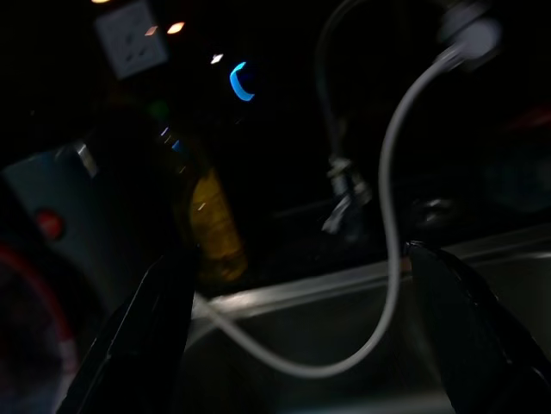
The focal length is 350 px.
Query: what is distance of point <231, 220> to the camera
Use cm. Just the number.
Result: 49.6
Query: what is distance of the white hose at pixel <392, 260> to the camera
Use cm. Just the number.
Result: 43.0
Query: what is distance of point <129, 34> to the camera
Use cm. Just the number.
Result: 48.0
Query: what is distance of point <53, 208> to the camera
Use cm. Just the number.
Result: 42.4
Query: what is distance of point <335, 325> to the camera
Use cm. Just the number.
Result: 45.3
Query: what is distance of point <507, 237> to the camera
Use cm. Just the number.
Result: 42.0
